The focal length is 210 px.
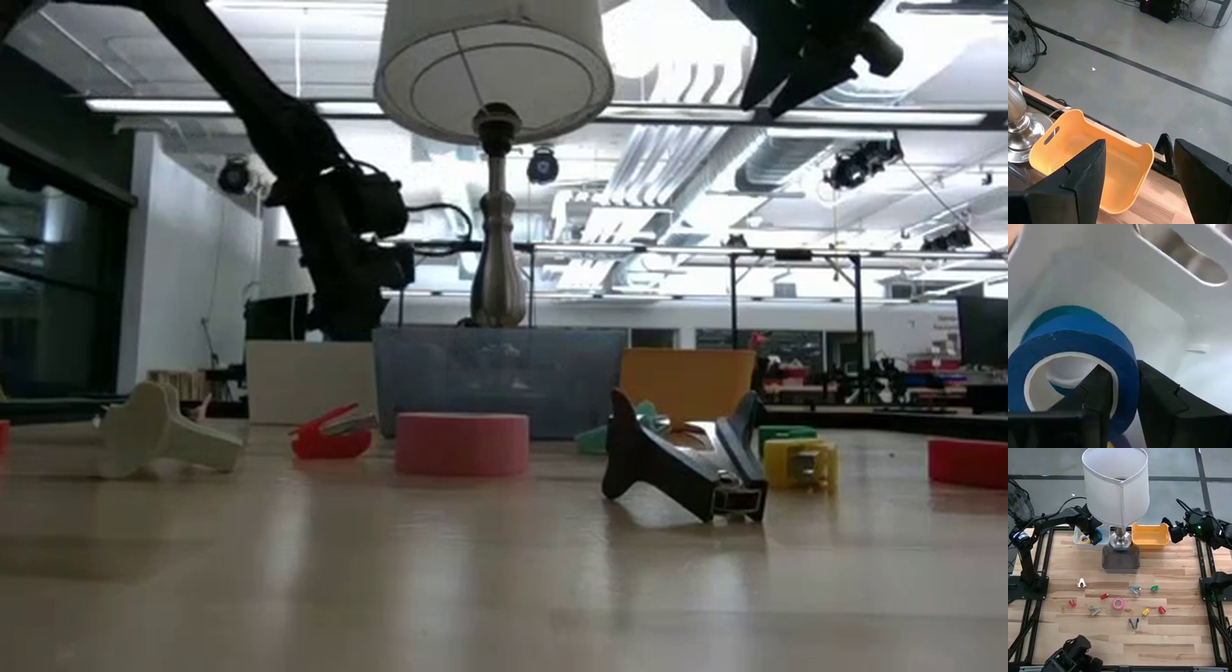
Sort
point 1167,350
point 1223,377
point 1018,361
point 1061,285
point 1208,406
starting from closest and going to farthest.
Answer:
1. point 1208,406
2. point 1018,361
3. point 1223,377
4. point 1061,285
5. point 1167,350

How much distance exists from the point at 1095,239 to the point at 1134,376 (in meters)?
0.093

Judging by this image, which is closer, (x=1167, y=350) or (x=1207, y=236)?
(x=1207, y=236)

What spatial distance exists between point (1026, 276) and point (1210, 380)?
13.0 centimetres

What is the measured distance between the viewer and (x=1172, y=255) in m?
0.133

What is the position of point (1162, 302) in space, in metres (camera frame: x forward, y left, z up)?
(0.163, -0.032, 0.026)

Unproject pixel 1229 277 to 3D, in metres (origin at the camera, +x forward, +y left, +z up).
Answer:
(0.107, -0.055, 0.029)

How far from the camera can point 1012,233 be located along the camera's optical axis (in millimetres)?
133

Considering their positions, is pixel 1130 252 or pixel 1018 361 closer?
pixel 1018 361

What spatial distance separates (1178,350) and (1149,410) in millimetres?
101

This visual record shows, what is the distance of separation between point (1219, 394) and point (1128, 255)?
9.9 cm

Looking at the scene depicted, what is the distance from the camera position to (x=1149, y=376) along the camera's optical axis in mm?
85

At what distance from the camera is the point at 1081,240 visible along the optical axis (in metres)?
0.137

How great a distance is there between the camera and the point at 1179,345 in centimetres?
17.0

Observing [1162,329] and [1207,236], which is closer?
[1207,236]

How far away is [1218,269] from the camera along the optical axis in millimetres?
139

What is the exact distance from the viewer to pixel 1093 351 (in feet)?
0.279

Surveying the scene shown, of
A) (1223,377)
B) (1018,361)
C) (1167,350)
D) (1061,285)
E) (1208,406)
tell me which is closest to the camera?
(1208,406)

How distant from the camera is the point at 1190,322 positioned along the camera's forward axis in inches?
6.57

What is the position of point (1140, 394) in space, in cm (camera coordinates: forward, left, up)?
(8.6, -0.8, -2.4)

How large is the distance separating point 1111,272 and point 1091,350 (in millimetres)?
85

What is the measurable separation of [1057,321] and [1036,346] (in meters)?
0.016

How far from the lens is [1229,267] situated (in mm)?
102
